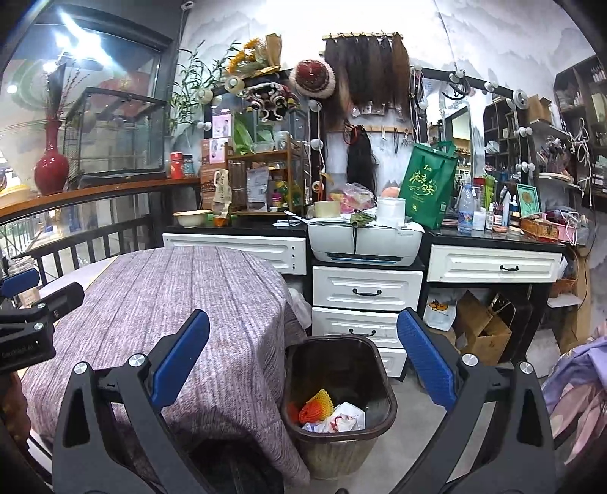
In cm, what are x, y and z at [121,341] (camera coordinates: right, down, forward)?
(-28.9, 14.9, 25.9)

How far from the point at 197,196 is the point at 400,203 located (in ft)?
3.953

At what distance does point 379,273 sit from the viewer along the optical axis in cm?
84.1

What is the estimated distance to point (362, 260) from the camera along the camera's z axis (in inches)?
32.84

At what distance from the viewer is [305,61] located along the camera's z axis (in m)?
0.880

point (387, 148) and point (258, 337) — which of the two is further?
point (387, 148)

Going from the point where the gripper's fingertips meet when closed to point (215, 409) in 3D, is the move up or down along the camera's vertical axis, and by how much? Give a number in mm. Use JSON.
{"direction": "down", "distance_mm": 157}

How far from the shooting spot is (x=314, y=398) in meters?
0.575

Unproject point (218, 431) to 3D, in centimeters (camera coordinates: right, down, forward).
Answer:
(-11.4, 24.4, 22.0)

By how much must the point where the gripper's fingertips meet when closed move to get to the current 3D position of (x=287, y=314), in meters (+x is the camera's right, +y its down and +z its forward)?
(-0.036, 0.097, 0.314)

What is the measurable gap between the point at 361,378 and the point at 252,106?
4.269 feet

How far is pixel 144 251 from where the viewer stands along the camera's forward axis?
29.79 inches

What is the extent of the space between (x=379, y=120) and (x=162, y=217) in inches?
62.19

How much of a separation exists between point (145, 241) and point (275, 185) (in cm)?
124.1

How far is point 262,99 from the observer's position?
1.031m

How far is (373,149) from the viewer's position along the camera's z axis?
3.630 ft

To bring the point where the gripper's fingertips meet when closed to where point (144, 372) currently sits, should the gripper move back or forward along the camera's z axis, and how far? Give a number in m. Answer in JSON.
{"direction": "back", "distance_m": 0.070}

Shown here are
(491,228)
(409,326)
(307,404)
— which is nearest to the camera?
(409,326)

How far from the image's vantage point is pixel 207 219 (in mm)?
1107

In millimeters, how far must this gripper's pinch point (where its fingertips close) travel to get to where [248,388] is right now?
216

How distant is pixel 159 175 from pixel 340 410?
4.618 ft

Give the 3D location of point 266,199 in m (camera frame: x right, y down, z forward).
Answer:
(-0.187, -0.230, 1.121)

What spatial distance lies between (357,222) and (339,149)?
57.4cm

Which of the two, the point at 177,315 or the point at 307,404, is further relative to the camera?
the point at 307,404

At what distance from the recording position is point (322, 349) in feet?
1.851

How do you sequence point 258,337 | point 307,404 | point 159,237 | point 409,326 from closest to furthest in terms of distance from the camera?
point 409,326 → point 258,337 → point 307,404 → point 159,237

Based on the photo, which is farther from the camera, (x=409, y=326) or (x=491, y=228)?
(x=491, y=228)
